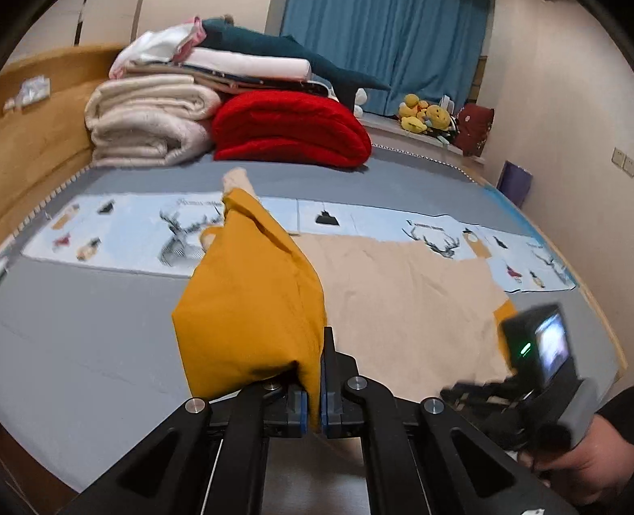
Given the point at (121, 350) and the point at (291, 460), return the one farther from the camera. the point at (121, 350)
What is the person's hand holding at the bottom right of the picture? A black hand-held device with a lit screen
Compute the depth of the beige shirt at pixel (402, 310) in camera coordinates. about 31.0 centimeters
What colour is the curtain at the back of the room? The curtain is blue.
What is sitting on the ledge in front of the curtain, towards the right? Yellow stuffed toys
